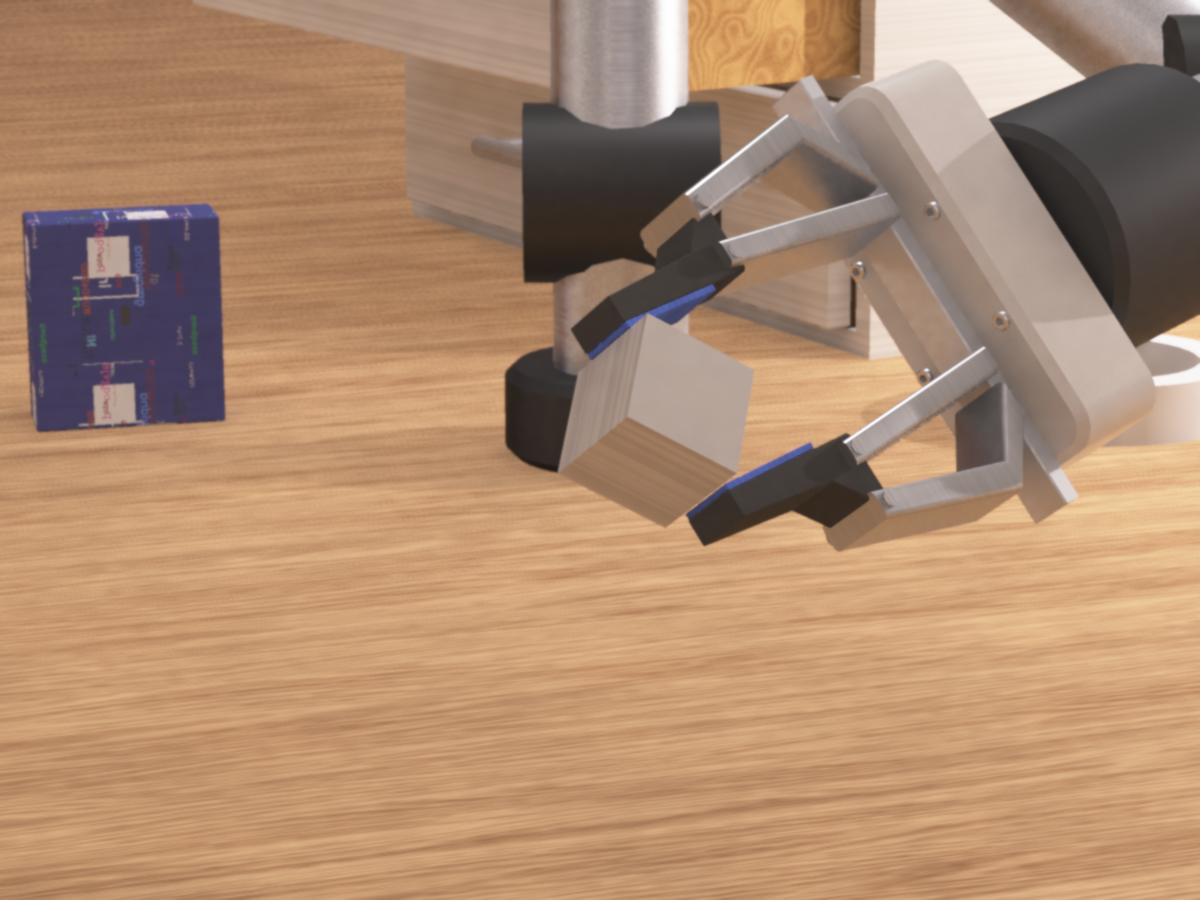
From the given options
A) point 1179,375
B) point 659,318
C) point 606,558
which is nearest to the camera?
point 659,318

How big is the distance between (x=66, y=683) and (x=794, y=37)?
0.525m

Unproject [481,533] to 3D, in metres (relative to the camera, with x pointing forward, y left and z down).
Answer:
(1.174, 0.042, 0.030)

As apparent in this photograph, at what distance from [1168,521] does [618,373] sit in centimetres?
44.3

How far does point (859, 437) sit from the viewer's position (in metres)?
0.820

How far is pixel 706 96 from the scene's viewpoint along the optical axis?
1503mm

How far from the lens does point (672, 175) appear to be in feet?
4.030

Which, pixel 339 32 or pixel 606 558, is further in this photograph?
pixel 339 32

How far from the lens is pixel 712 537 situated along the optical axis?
0.801 m

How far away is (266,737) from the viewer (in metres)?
0.964

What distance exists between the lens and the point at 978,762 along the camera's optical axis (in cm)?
94.1

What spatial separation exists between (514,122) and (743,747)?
750mm

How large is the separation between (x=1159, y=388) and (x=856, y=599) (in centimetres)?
24.5

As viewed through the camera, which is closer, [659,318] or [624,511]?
[659,318]

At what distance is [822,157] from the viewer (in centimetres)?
86.3

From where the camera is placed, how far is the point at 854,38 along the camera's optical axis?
4.667 feet

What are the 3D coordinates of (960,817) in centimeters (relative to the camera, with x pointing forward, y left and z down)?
(89.9, -9.8, 10.0)
